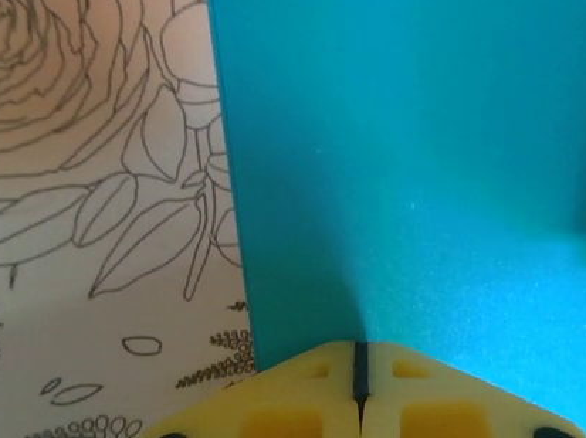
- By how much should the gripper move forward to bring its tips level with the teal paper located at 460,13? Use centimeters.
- It's 1.9 cm.
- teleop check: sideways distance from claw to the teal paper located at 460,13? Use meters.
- Approximately 0.015 m right.
